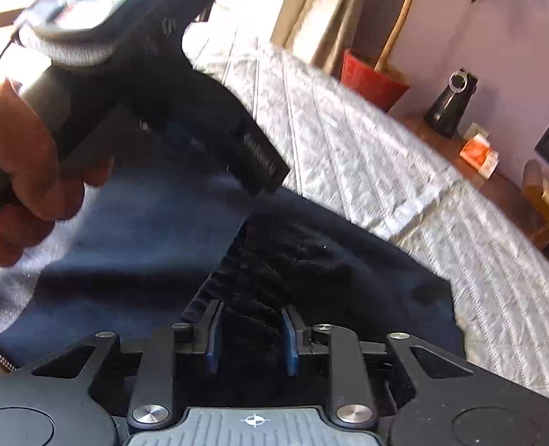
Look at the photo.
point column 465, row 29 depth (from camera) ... 108 centimeters
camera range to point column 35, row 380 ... 6 centimeters
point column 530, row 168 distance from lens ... 95 centimeters
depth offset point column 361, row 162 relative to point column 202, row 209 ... 16 centimeters
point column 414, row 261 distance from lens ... 30 centimeters
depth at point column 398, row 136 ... 55 centimeters
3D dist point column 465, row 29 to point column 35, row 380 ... 156 centimeters
